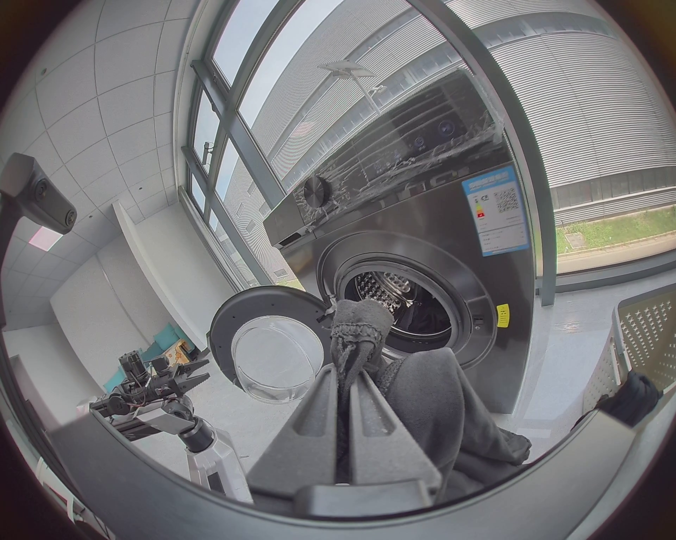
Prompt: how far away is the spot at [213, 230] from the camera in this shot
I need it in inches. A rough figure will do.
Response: It's roughly 127 inches from the lens.

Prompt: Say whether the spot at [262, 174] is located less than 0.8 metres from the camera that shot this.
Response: no

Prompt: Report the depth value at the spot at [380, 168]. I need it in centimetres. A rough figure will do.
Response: Roughly 24 centimetres.

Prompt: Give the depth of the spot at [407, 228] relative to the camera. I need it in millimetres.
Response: Approximately 272 millimetres.

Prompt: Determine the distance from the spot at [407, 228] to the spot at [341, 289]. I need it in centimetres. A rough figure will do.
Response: My estimate is 26 centimetres.

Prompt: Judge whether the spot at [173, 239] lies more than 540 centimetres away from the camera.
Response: no

